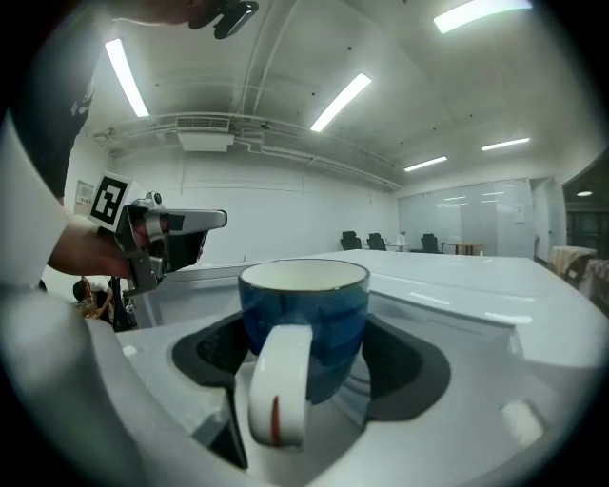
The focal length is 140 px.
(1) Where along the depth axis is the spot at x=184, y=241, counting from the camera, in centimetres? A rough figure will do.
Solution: Roughly 18 cm from the viewpoint.
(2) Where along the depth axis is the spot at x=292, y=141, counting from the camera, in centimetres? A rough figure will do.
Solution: Roughly 308 cm from the viewpoint.
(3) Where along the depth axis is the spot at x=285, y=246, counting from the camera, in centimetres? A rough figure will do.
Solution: Roughly 332 cm from the viewpoint.
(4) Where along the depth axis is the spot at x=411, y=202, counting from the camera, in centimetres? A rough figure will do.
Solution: Roughly 449 cm from the viewpoint.
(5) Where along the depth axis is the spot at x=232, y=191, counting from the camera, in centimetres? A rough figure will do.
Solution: Roughly 275 cm from the viewpoint.
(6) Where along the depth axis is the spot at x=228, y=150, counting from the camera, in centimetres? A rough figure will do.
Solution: Roughly 263 cm from the viewpoint.
